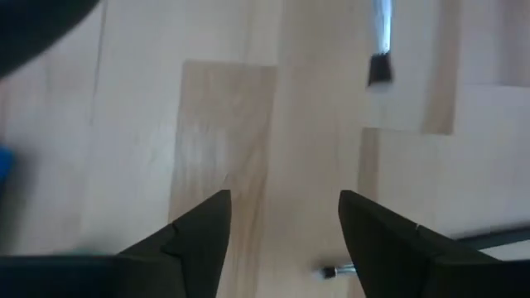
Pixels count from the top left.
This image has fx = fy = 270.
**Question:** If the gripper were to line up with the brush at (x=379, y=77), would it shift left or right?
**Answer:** right

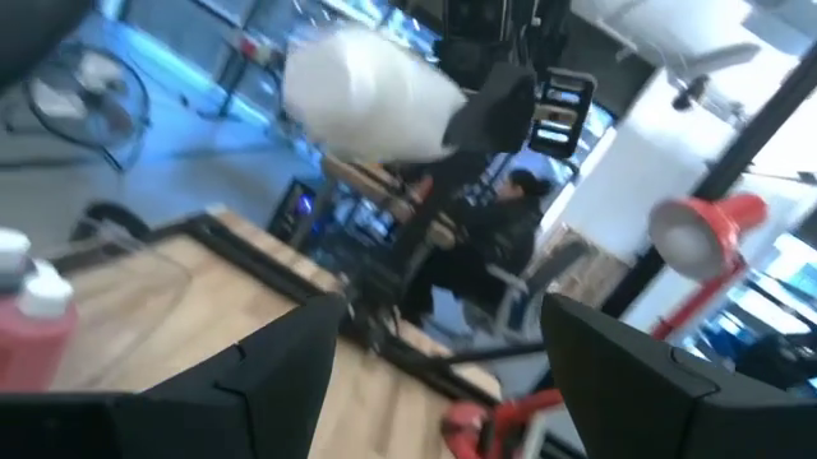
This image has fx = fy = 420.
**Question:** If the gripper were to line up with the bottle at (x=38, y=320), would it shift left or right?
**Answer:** left

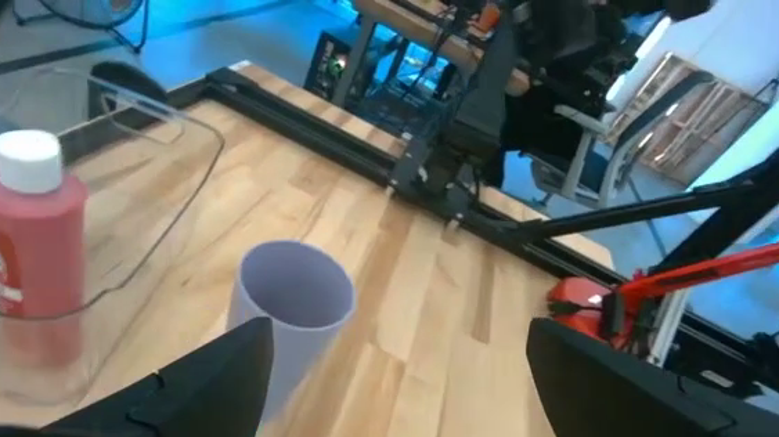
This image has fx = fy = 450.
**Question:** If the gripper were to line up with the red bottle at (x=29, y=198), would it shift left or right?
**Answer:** left

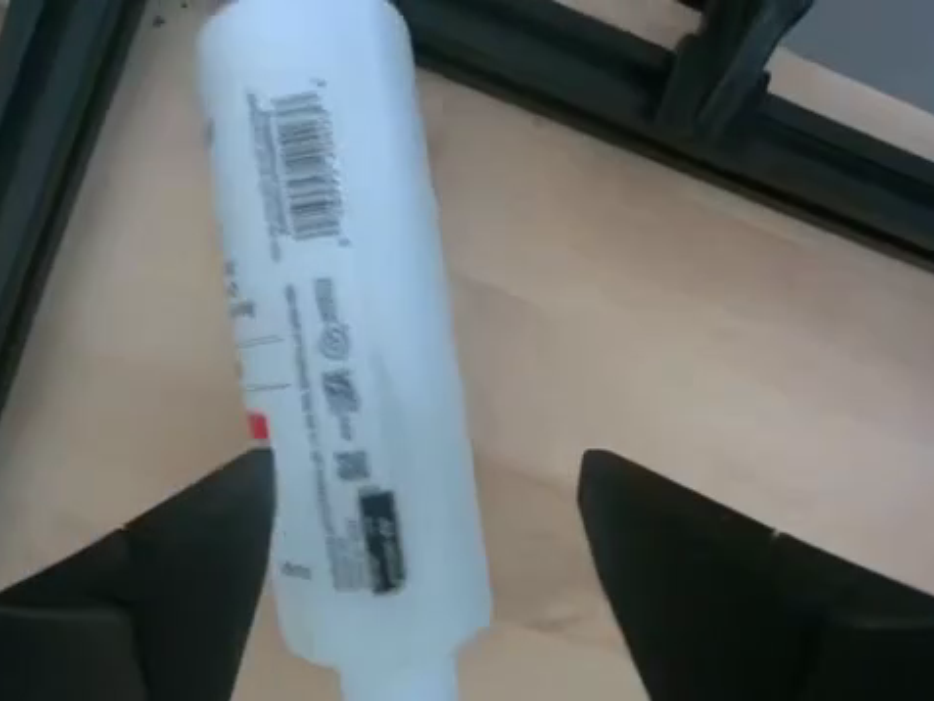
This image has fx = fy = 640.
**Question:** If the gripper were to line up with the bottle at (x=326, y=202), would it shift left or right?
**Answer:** left

